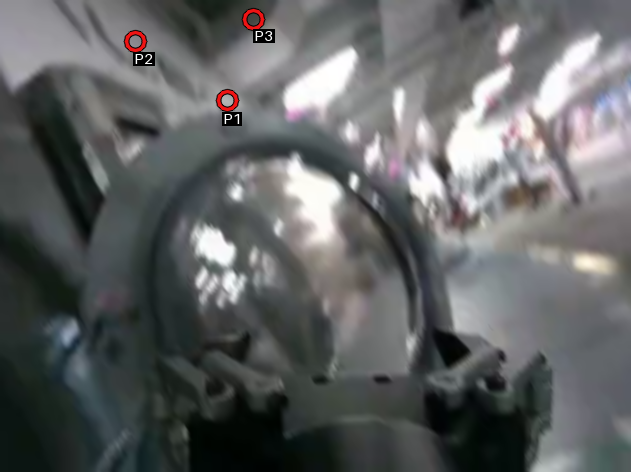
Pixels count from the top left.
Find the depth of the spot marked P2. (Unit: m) 3.35m.
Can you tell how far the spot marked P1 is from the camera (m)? The depth is 5.18m.
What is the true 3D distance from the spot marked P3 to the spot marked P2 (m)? That's roughly 2.07m.
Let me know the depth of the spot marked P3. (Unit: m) Maybe 5.01m.
